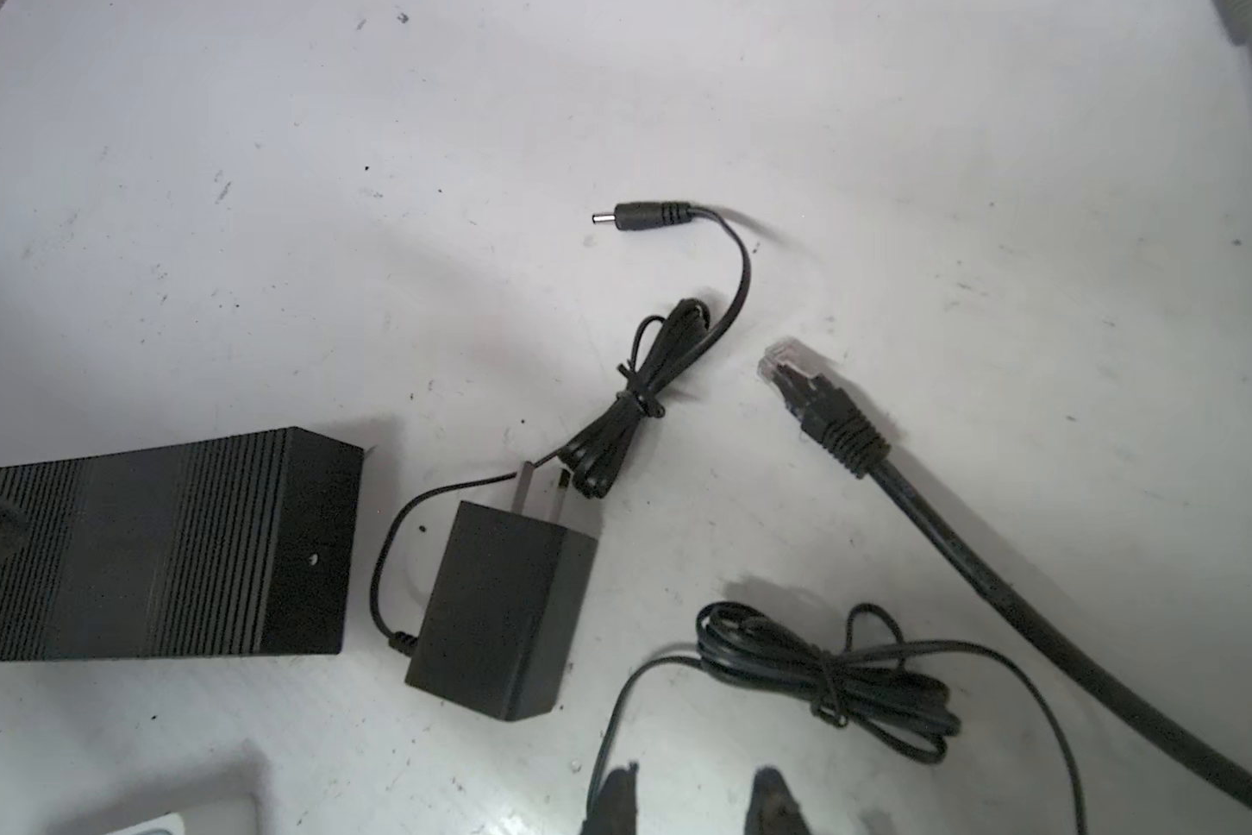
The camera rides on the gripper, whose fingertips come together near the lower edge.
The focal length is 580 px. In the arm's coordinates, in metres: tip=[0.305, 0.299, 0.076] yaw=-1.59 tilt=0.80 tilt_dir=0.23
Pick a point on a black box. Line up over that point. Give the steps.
Black box: at (186, 554)
Where the gripper would land: (746, 740)
Gap right in the image ~ -0.172 m
Gap up in the image ~ 0.050 m
Image right, in the arm's axes = (cos(yaw), sin(yaw)) = (cos(-1.59), sin(-1.59)) = (-0.019, -1.000)
Image up, in the arm's axes = (-sin(yaw), cos(yaw)) = (1.000, -0.019)
Move = gap right * image right + gap up * image up = -0.172 * (-0.019, -1.000) + 0.050 * (1.000, -0.019) = (0.053, 0.171) m
Target = tip + move = (0.305, 0.299) + (0.053, 0.171) = (0.358, 0.470) m
Distance to move = sqrt(0.053**2 + 0.171**2) = 0.179 m
Lined up to begin with (within 0.02 m)? 0.179 >= 0.02, so no
